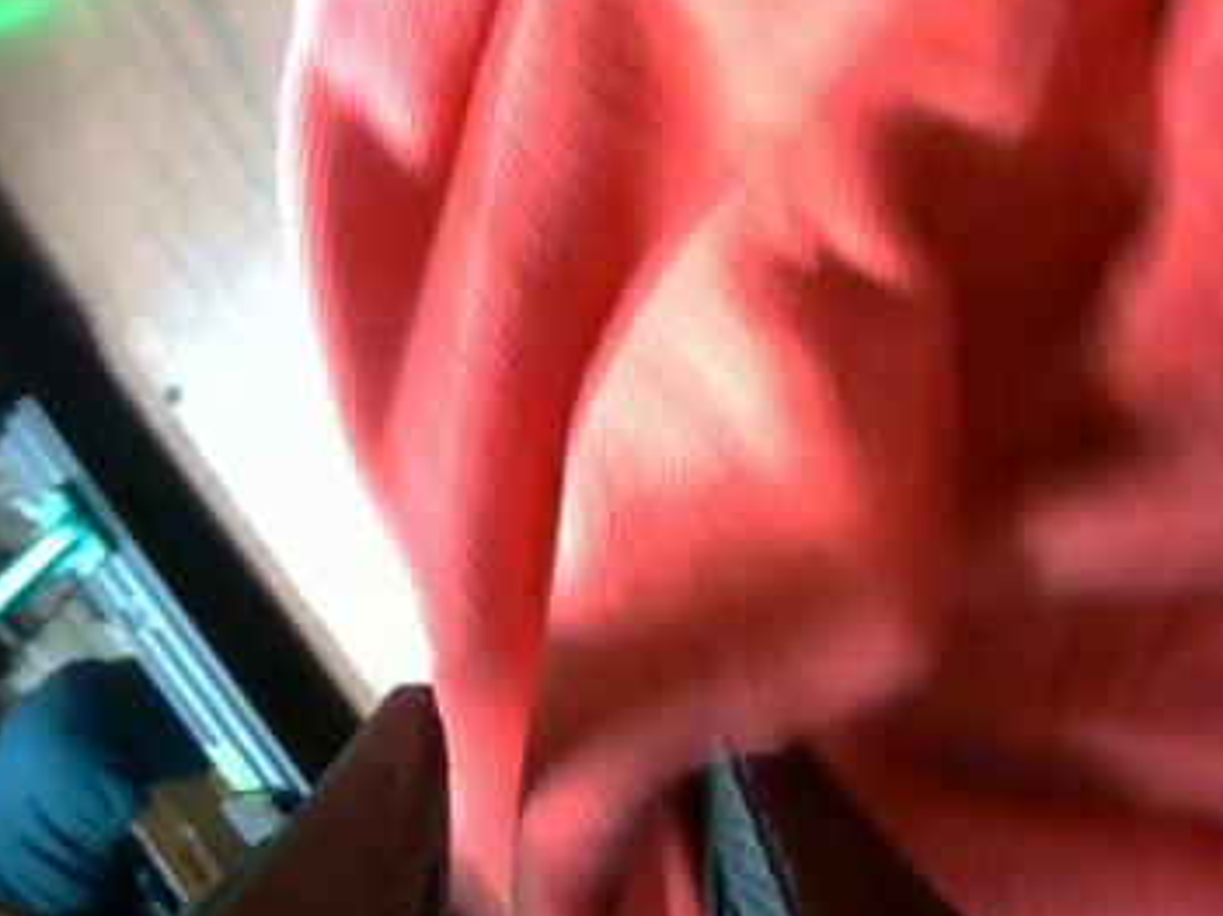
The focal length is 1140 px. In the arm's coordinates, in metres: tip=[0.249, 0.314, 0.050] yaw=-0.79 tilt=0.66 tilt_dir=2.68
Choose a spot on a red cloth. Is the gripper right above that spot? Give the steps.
Red cloth: at (984, 130)
Going straight down, the gripper lands at: (579, 751)
Offset right in the picture ≈ 0.009 m
Offset up in the picture ≈ 0.043 m
Picture right, in the arm's axes = (cos(yaw), sin(yaw)) = (cos(-0.79), sin(-0.79)) = (0.704, -0.710)
Picture up, in the arm's axes = (-sin(yaw), cos(yaw)) = (0.710, 0.704)
Move = offset right × picture right + offset up × picture up = 0.009 × (0.704, -0.710) + 0.043 × (0.710, 0.704) = (0.037, 0.024) m
Goal = tip + move = (0.249, 0.314) + (0.037, 0.024) = (0.286, 0.338) m
Length of the move = √(0.037² + 0.024²) = 0.044 m
Lined up (within 0.02 m)? 0.044 ≥ 0.02, so no
